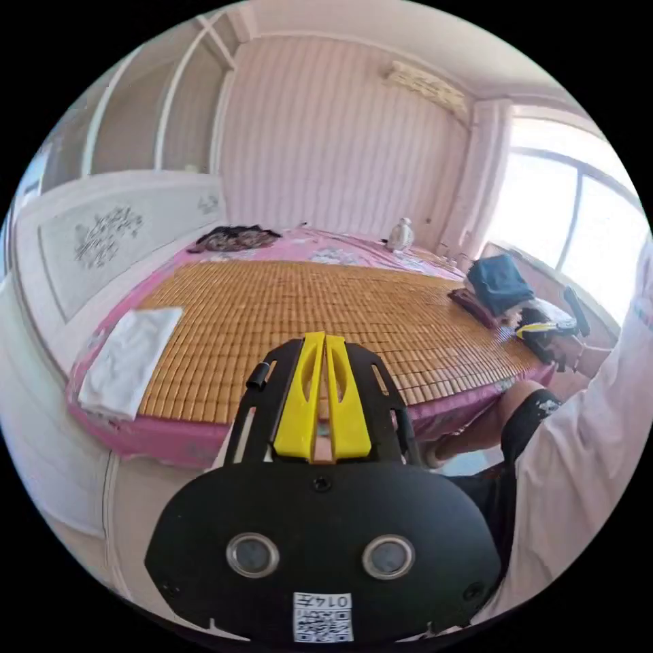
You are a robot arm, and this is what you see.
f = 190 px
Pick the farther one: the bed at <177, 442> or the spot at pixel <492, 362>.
the spot at pixel <492, 362>

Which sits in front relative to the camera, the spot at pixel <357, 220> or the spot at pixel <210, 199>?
the spot at pixel <210, 199>

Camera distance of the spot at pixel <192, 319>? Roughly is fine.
0.46 metres

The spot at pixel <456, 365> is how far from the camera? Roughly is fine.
0.45 metres

